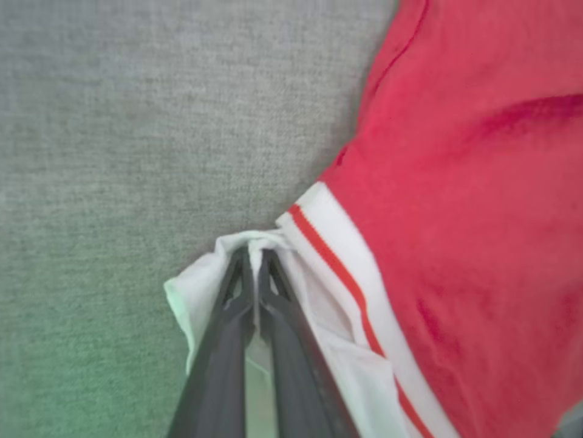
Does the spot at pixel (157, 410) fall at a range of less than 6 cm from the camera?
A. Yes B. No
B.

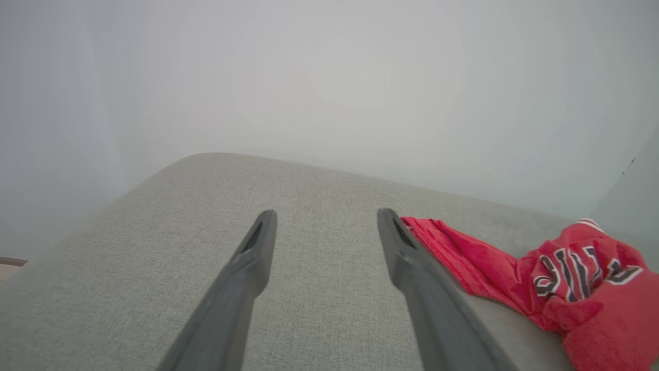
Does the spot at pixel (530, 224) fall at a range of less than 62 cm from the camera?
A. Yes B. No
A.

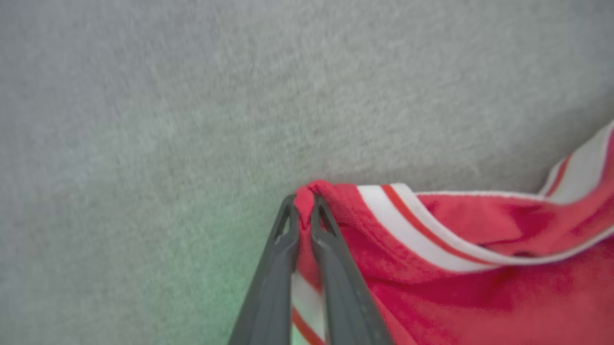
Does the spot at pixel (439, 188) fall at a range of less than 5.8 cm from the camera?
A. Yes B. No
B.

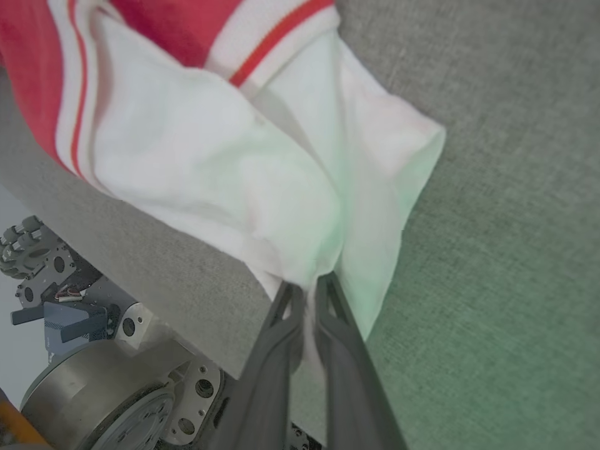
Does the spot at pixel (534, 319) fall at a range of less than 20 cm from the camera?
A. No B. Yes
B.

